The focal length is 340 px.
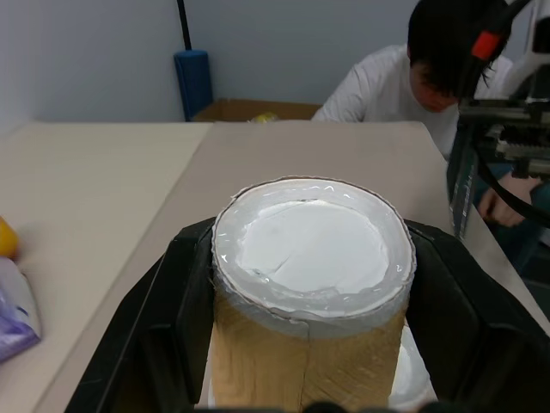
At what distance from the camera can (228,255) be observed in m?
0.079

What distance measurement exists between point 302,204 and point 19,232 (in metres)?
0.435

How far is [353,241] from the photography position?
0.085m

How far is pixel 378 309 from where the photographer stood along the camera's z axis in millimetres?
69

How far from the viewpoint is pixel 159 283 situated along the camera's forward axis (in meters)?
0.066

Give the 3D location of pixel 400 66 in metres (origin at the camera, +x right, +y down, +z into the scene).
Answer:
(0.307, -0.349, 0.820)

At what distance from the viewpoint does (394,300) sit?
0.072 meters

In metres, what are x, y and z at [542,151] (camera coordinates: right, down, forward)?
(0.138, -0.030, 0.172)

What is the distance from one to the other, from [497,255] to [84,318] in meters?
0.392

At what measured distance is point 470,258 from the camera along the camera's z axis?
0.234 ft

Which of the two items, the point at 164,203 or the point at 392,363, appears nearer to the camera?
the point at 392,363

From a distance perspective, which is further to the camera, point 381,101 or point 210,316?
point 381,101

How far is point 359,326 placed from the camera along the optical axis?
0.227 feet

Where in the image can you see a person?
(430, 69)

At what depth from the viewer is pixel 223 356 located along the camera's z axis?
8.6cm

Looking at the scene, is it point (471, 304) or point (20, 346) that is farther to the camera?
point (20, 346)

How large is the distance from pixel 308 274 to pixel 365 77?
0.876 metres
